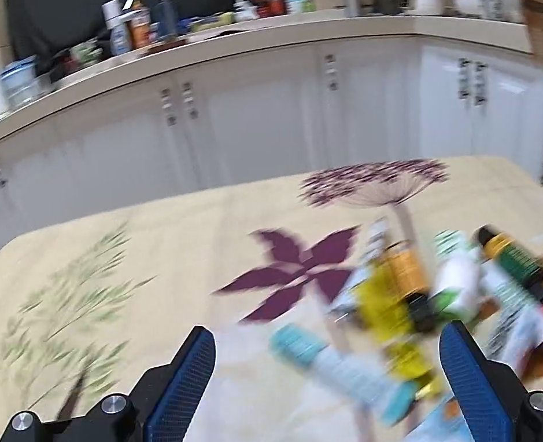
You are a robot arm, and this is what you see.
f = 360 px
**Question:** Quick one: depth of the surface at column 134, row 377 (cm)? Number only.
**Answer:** 21.8

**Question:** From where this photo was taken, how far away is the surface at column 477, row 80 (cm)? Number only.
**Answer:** 75.7

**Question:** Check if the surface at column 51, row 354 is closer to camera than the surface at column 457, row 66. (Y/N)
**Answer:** Y

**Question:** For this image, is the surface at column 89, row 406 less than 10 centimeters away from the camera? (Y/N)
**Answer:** N

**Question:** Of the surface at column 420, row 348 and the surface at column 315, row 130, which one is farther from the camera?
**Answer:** surface at column 315, row 130

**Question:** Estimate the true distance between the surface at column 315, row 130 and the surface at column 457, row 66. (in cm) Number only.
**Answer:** 49.9

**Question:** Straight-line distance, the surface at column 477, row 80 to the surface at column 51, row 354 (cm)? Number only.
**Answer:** 100.1

